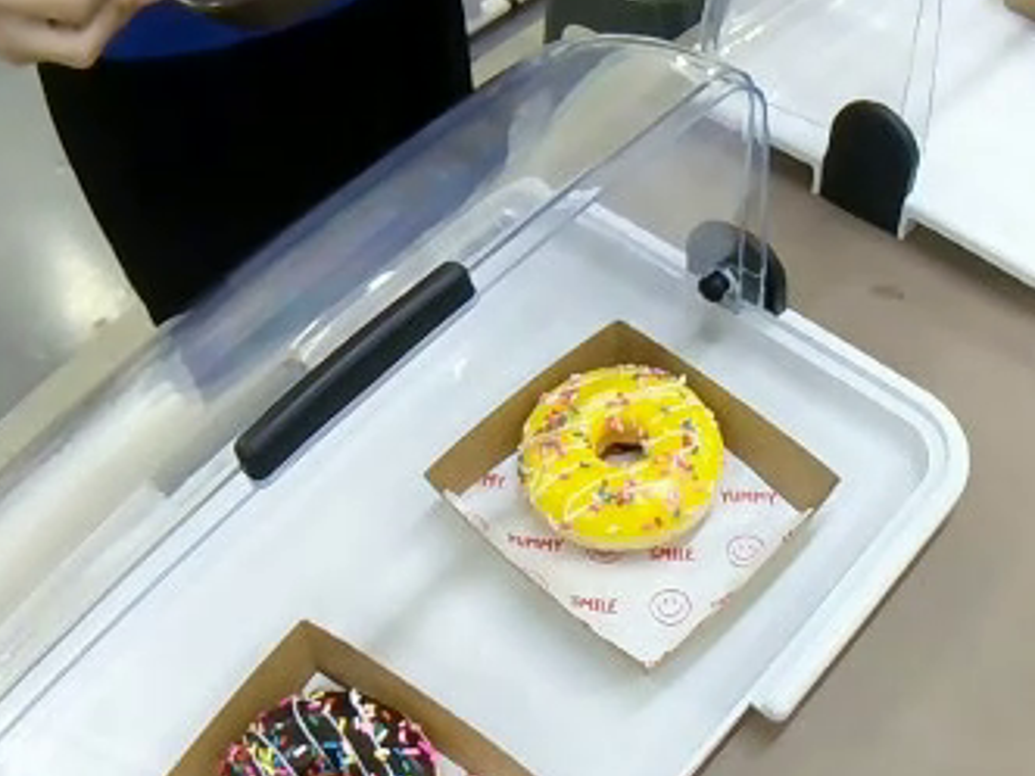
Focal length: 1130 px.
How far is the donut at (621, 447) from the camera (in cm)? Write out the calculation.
Actual size ~ 9.0 cm
Opposite edges: (522, 458), (721, 458)
Size in the image = 721 - 522 = 199 px
Distance = focal length * actual size / size in the image = 1130 * 9.0 / 199 = 51.1 cm
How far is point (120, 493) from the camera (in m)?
0.324
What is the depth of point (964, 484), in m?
0.542
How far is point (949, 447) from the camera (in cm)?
52.1
